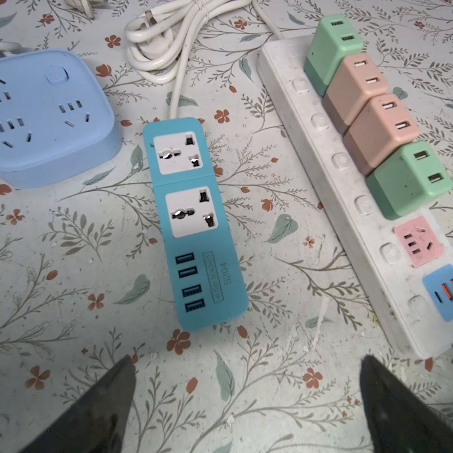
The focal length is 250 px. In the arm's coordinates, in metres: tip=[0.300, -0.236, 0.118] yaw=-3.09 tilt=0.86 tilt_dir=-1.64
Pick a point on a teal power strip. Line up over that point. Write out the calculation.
Teal power strip: pixel (207, 280)
Going straight down, the gripper lands at: (224, 354)
Gap right in the image ~ -0.015 m
Gap up in the image ~ 0.046 m
Image right, in the arm's axes = (cos(yaw), sin(yaw)) = (cos(-3.09), sin(-3.09)) = (-0.999, -0.052)
Image up, in the arm's axes = (-sin(yaw), cos(yaw)) = (0.052, -0.999)
Move = gap right * image right + gap up * image up = -0.015 * (-0.999, -0.052) + 0.046 * (0.052, -0.999) = (0.017, -0.045) m
Goal = tip + move = (0.300, -0.236) + (0.017, -0.045) = (0.317, -0.281) m
Distance to move = sqrt(0.017**2 + (-0.045)**2) = 0.048 m
Already lined up (within 0.02 m)? 0.048 >= 0.02, so no
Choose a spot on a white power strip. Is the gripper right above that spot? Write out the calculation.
White power strip: pixel (418, 332)
Going straight down, the gripper lands at: (224, 354)
Gap right in the image ~ 0.141 m
Gap up in the image ~ 0.013 m
Image right, in the arm's axes = (cos(yaw), sin(yaw)) = (cos(-3.09), sin(-3.09)) = (-0.999, -0.052)
Image up, in the arm's axes = (-sin(yaw), cos(yaw)) = (0.052, -0.999)
Move = gap right * image right + gap up * image up = 0.141 * (-0.999, -0.052) + 0.013 * (0.052, -0.999) = (-0.140, -0.020) m
Goal = tip + move = (0.300, -0.236) + (-0.140, -0.020) = (0.160, -0.256) m
Distance to move = sqrt((-0.140)**2 + (-0.020)**2) = 0.141 m
Lined up (within 0.02 m)? 0.141 >= 0.02, so no
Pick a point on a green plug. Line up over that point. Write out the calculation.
Green plug: pixel (335, 41)
Going straight down, the gripper lands at: (224, 354)
Gap right in the image ~ 0.079 m
Gap up in the image ~ 0.219 m
Image right, in the arm's axes = (cos(yaw), sin(yaw)) = (cos(-3.09), sin(-3.09)) = (-0.999, -0.052)
Image up, in the arm's axes = (-sin(yaw), cos(yaw)) = (0.052, -0.999)
Move = gap right * image right + gap up * image up = 0.079 * (-0.999, -0.052) + 0.219 * (0.052, -0.999) = (-0.068, -0.223) m
Goal = tip + move = (0.300, -0.236) + (-0.068, -0.223) = (0.232, -0.459) m
Distance to move = sqrt((-0.068)**2 + (-0.223)**2) = 0.233 m
Already lined up (within 0.02 m)? 0.233 >= 0.02, so no
